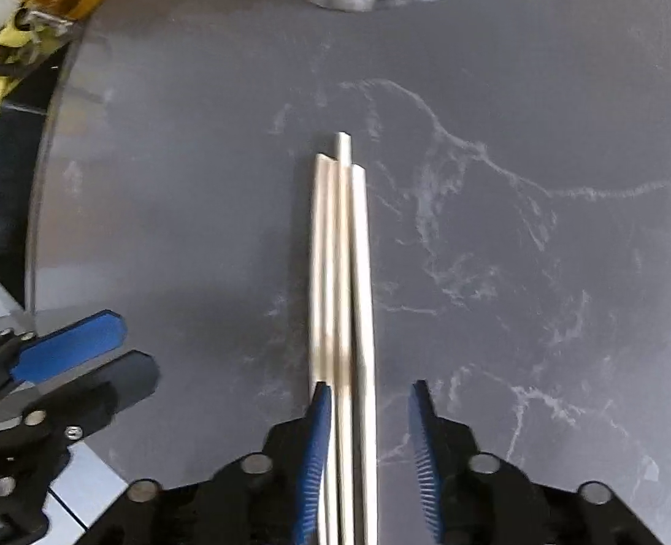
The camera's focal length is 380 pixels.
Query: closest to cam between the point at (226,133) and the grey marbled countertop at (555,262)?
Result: The grey marbled countertop at (555,262) is nearer the lens.
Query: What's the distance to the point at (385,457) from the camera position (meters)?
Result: Roughly 0.136 meters from the viewpoint.
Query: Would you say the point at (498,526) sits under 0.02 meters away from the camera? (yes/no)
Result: no
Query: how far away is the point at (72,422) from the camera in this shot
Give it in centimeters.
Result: That's 9.1 centimeters.
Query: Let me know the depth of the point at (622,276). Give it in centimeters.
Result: 9.8 centimeters or so.
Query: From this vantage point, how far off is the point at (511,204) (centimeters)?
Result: Maybe 11.4 centimeters.
